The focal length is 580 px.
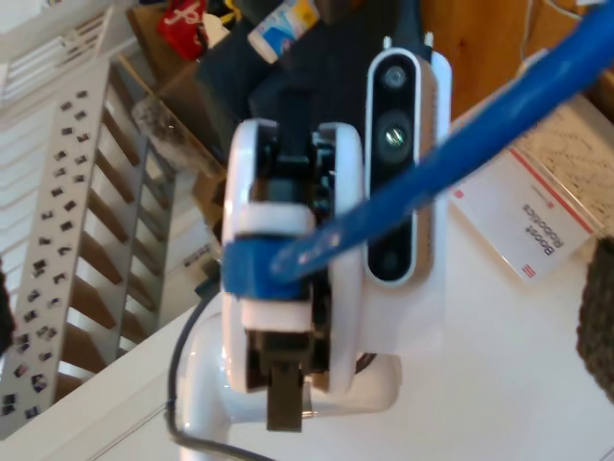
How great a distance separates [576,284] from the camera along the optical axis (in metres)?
1.497

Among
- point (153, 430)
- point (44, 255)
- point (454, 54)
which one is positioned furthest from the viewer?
point (44, 255)

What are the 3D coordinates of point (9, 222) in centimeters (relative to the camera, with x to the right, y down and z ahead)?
(-175.7, -3.5, 339.5)

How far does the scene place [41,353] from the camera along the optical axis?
2.856m

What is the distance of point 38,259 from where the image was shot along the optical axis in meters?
3.082

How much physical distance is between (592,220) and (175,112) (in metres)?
2.501

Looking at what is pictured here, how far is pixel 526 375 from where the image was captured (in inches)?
55.65

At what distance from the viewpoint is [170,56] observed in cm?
326.3

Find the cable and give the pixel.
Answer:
(460, 153)

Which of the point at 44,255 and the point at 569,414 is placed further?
the point at 44,255

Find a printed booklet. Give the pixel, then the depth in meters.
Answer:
(536,221), 1.443 meters

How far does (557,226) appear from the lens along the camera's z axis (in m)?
1.435

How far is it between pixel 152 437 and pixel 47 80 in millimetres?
3076

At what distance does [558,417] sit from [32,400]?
7.830ft

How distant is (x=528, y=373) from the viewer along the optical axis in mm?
1414

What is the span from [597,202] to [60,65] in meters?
3.416

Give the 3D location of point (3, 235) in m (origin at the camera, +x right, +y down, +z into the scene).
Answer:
(-1.774, 0.042, 3.364)

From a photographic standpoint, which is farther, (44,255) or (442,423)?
(44,255)

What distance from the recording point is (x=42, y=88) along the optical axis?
3.744 metres
